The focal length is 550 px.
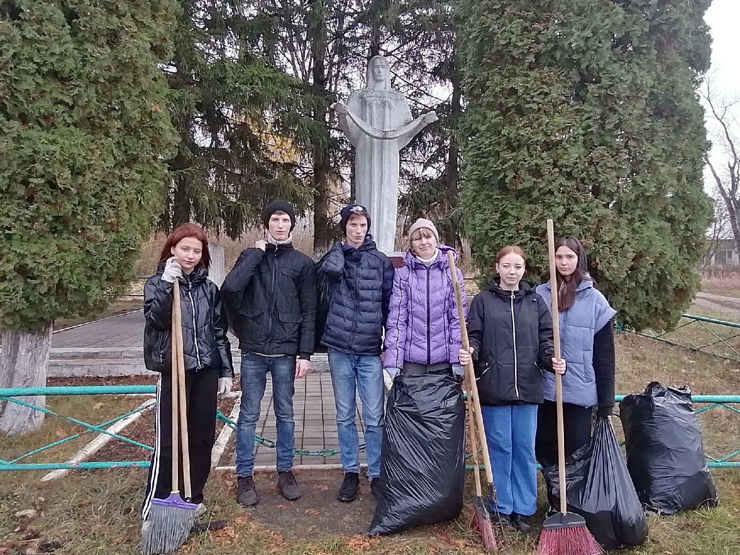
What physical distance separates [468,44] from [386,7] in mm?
6828

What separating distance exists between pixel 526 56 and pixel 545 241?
1.50 meters

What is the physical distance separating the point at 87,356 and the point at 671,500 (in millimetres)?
6506

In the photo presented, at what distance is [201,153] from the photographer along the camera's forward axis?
32.3 feet

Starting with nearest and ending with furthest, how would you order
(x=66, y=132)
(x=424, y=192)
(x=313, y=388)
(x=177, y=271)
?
1. (x=177, y=271)
2. (x=66, y=132)
3. (x=313, y=388)
4. (x=424, y=192)

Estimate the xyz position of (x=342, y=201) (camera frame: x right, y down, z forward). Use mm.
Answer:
(-573, -1642, 11886)

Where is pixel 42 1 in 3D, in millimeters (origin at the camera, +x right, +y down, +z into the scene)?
(-2503, -2121, 4327)

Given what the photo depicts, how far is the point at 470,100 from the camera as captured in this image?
15.9 feet

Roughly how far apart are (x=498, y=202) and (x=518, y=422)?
208cm

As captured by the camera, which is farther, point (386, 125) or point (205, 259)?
point (386, 125)

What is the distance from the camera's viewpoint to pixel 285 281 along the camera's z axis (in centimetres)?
314

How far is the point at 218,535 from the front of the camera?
2907 mm

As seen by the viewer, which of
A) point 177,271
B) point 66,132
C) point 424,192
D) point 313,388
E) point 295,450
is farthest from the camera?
point 424,192

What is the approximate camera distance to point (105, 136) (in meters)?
4.63

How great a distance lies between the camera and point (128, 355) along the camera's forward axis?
6.95 m

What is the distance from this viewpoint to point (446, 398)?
9.36 ft

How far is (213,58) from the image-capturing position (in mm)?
9541

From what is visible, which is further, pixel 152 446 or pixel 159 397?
pixel 152 446

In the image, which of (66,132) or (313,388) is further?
(313,388)

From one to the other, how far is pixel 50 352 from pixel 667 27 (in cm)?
702

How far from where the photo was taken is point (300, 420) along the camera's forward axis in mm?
4889

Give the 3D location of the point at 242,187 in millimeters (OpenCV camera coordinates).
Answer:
(-2263, -1618, 9970)

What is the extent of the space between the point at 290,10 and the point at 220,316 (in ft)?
30.2
